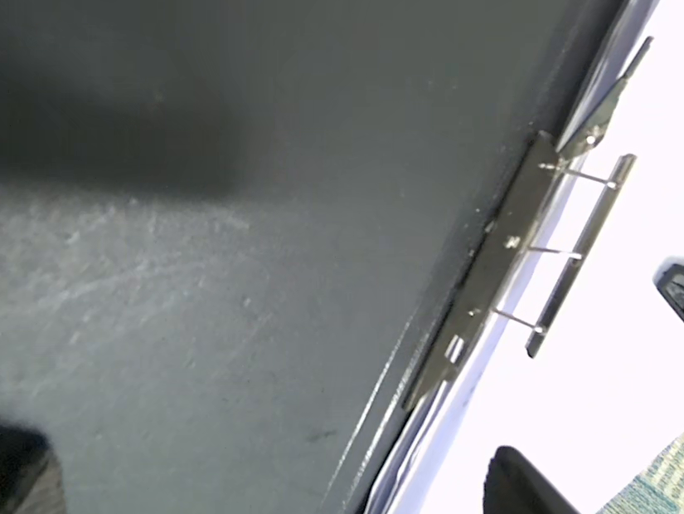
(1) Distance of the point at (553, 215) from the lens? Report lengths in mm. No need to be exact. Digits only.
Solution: 180
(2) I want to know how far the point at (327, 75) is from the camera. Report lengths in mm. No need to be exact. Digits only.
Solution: 89
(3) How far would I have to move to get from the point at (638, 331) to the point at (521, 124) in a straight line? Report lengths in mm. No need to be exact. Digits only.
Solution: 223
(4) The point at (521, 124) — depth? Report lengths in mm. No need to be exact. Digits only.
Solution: 151
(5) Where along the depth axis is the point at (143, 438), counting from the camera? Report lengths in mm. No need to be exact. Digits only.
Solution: 101
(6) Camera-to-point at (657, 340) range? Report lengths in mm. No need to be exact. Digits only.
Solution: 345
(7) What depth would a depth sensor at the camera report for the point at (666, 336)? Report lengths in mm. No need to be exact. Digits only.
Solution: 347
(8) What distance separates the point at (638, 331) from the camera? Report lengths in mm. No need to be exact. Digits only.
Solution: 332
